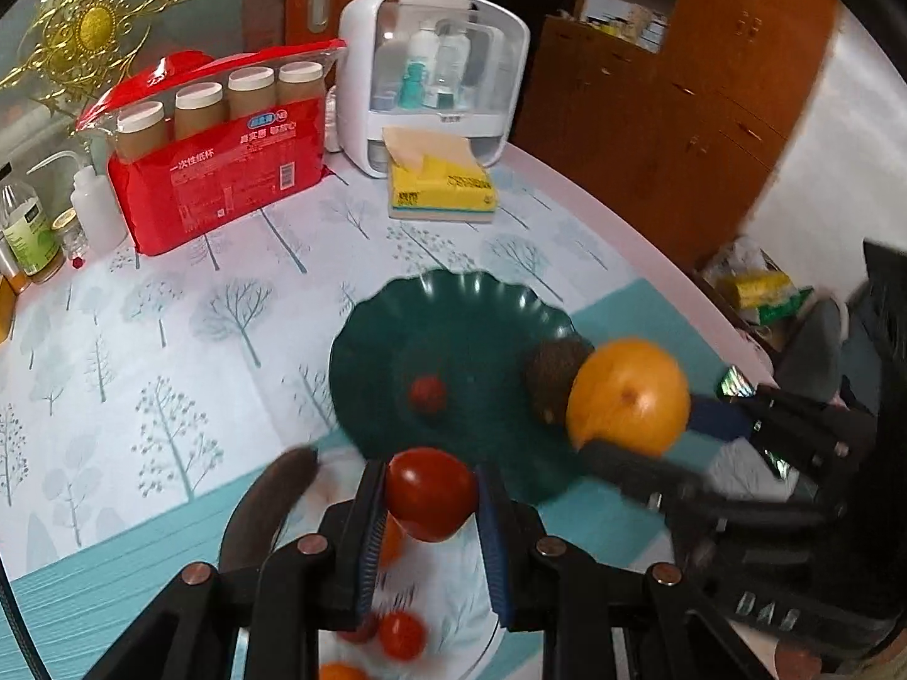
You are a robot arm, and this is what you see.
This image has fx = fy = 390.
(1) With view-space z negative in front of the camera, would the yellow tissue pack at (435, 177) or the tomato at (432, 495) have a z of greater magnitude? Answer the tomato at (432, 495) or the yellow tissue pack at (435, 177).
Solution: the yellow tissue pack
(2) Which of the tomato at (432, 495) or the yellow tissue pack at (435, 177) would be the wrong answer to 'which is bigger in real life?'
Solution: the tomato
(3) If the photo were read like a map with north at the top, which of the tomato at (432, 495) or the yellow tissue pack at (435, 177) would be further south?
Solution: the tomato
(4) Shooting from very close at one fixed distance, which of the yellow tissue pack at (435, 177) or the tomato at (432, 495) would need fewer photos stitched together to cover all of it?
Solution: the tomato
